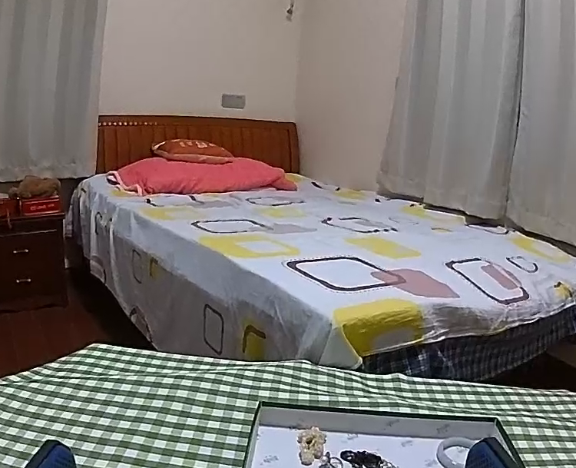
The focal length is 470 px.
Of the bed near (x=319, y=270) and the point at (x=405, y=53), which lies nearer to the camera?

It looks like the bed near (x=319, y=270) is nearer.

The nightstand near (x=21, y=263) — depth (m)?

The depth is 2.03 meters.

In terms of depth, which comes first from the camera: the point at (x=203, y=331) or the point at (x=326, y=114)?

I'd say the point at (x=203, y=331).

